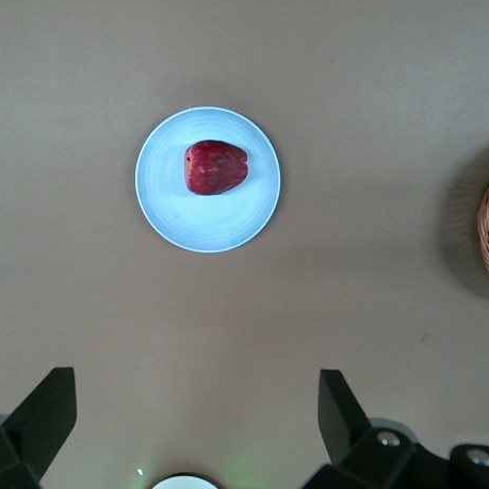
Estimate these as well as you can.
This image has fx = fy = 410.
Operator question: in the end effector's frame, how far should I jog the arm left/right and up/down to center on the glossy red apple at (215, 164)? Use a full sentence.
Aligning the claw with the glossy red apple at (215, 164) in the tool frame takes 1 mm to the right and 122 mm up.
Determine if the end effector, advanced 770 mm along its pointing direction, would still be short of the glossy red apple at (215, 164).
no
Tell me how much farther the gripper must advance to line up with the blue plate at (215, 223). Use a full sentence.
Along where the gripper points, the separation between its tips and the blue plate at (215, 223) is 437 mm.
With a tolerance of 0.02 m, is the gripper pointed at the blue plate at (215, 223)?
no
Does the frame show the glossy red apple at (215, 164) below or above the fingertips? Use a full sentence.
The glossy red apple at (215, 164) appears above the fingertips in the frame.
